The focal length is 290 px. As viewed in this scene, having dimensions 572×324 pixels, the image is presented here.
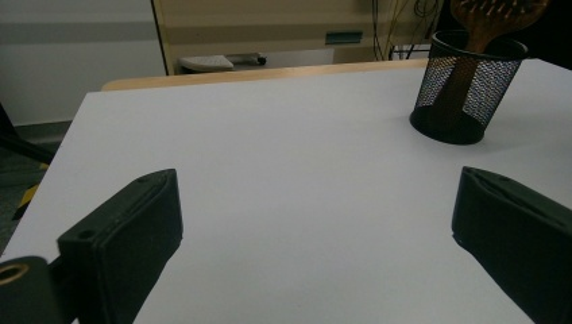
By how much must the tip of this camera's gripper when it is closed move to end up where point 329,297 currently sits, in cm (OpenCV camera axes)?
(1.7, 7.5, 6.4)

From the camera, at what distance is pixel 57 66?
46.79 inches

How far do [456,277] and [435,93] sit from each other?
0.644 ft

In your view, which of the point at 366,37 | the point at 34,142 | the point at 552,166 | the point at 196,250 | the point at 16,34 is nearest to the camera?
the point at 196,250

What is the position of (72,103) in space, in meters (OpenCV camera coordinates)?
(-0.950, -0.261, 1.288)

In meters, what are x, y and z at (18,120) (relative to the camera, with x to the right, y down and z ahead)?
(-1.164, -0.180, 1.261)

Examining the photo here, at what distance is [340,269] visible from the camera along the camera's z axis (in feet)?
0.634

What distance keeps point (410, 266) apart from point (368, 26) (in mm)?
1594

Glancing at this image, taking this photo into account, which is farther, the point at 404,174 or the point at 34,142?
the point at 34,142

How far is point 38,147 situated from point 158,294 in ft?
4.120

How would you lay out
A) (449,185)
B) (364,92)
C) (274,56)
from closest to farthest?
(449,185) → (364,92) → (274,56)

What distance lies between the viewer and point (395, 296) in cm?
18.0

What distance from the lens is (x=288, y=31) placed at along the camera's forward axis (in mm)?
1449

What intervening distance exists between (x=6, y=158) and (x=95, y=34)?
66.4 centimetres

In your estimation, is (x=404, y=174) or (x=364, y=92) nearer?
(x=404, y=174)

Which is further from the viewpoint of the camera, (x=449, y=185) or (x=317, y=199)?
(x=449, y=185)

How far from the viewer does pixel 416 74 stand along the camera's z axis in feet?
1.595

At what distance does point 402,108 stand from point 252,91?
0.202 meters

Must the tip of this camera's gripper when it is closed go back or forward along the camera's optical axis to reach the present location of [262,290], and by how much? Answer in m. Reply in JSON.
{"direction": "forward", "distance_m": 0.066}

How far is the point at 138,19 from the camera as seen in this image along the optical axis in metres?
1.189

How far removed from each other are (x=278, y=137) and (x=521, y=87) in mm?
419

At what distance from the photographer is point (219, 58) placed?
1.906 meters

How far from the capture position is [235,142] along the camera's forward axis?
305 millimetres

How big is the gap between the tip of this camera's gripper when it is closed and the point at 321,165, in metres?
0.168

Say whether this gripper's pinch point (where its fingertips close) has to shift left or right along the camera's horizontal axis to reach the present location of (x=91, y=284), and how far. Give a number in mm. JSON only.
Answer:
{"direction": "left", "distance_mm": 48}

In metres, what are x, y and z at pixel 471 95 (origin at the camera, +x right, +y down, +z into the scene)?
(0.184, -0.067, 0.289)

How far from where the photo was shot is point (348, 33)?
153.3 centimetres
